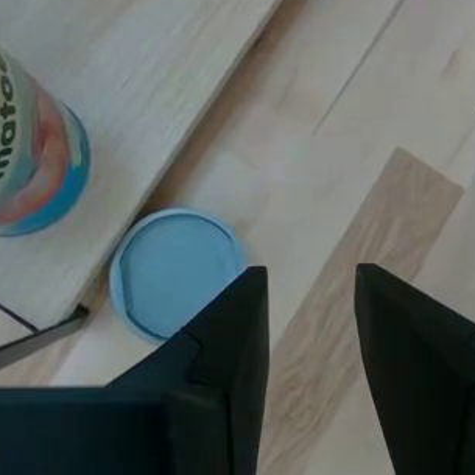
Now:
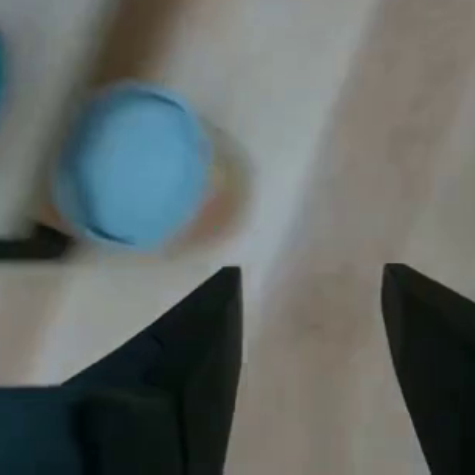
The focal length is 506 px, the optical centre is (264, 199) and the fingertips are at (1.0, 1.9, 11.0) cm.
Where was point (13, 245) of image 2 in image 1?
[62, 326]
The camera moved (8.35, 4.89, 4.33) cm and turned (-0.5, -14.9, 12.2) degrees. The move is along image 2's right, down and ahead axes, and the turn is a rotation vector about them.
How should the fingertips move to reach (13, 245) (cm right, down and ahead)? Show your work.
In image 1: (62, 326)
Lens distortion: small
Corrected for the turn = (62, 326) rotated by (0.5, 14.9, -12.2) degrees = (231, 338)
Parallax in x = 231 − 13 = 218 px
Pixels from centre = 231 − 264 = -33 px
Depth = (focal length × move right − pixels from centre × move ahead) / parallax = (506 × 8.35 − (-33) × 4.33) / 218 = (4225.1 − (-142.89)) / 218 = 4367.99 / 218 = 20.0 cm
Right of the camera = (x − centre x) × depth / focal length = (13 − 264) × 20.0 / 506 = -9.9 cm
Down from the camera = (y − centre y) × depth / focal length = (245 − 199) × 20.0 / 506 = 1.8 cm
Offset = (right, down, depth) − fingertips = (-9.9, 1.8, 20.0) − (1.0, 1.9, 11.0) = (-10.9, -0.1, 9.0) cm
If I closed now, would that point be between the fingertips? no
